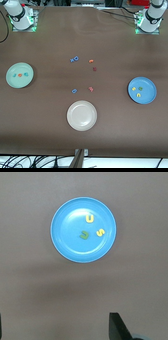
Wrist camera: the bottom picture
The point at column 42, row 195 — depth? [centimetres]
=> 54.4 cm
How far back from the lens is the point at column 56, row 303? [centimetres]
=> 61.8 cm
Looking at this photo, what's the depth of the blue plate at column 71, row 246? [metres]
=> 0.575 m
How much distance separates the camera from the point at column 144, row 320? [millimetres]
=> 660 mm
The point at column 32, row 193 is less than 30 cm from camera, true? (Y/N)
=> N
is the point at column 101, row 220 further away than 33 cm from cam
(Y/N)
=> Y
